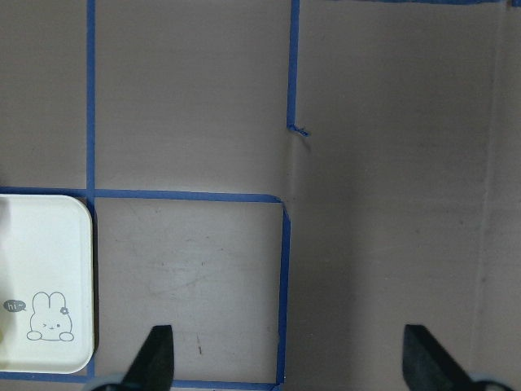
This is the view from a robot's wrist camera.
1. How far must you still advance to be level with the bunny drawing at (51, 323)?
Around 0.299 m to go.
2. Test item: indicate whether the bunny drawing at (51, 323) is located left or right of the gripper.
From what I can see, left.
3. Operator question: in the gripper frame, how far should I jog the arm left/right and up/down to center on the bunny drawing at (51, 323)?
Move 0.281 m to the left and 0.137 m down.
